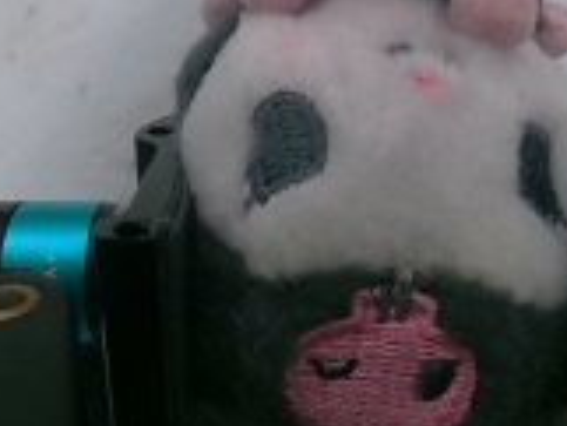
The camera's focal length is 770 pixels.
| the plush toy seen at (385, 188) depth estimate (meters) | 0.063 |
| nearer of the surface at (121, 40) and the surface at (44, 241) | surface at (44, 241) |
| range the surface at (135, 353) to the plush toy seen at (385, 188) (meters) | 0.028 |
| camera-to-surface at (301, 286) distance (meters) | 0.065 |
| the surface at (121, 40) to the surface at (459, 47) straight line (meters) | 0.105 |
